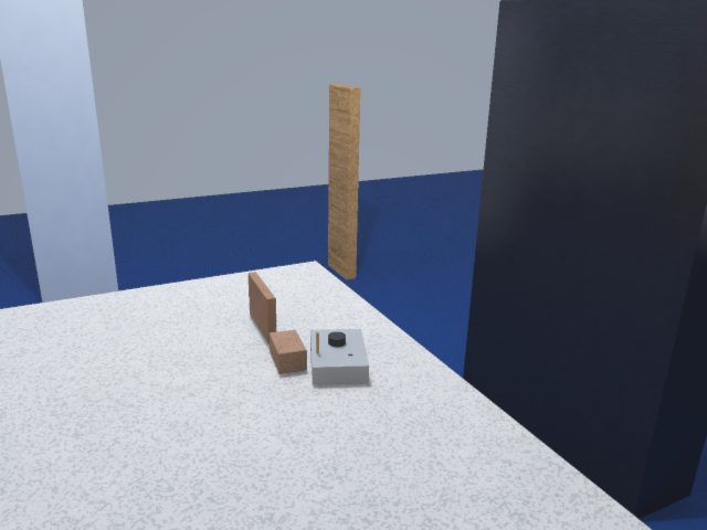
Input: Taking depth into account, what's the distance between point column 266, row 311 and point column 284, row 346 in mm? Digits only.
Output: 87
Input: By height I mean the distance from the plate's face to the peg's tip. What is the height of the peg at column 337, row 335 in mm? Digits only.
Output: 13
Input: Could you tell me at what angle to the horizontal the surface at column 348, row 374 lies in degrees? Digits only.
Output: 90
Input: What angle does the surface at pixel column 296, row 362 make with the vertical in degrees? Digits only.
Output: 0
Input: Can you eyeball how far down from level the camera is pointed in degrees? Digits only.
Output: 21
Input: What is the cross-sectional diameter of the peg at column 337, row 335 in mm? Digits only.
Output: 29
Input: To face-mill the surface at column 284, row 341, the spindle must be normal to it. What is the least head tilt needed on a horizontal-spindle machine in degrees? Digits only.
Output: 90
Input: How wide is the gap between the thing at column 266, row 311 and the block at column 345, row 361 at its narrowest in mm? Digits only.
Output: 58
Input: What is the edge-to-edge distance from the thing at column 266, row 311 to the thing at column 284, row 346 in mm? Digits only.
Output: 28
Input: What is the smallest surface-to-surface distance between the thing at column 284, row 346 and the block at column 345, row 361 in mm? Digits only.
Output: 7
